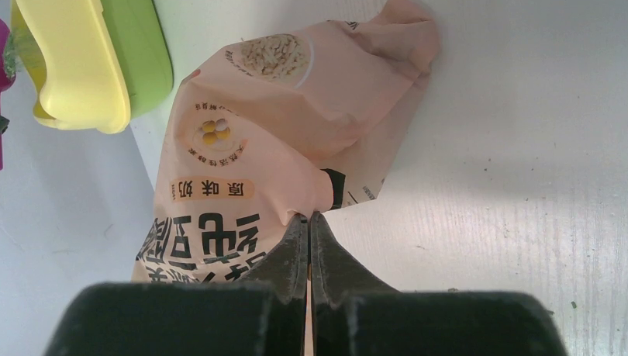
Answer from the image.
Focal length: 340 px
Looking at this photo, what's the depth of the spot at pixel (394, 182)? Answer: 24.5 centimeters
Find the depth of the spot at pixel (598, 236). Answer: 16.1 centimeters
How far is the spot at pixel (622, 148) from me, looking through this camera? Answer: 14.4 centimeters
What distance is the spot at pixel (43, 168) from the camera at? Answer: 71.1 centimeters
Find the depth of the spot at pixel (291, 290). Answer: 7.0 centimeters
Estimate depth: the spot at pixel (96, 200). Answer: 78.0 centimeters
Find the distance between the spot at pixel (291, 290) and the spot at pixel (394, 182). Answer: 18.7 centimeters
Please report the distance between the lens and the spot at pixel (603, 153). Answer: 14.9 centimeters
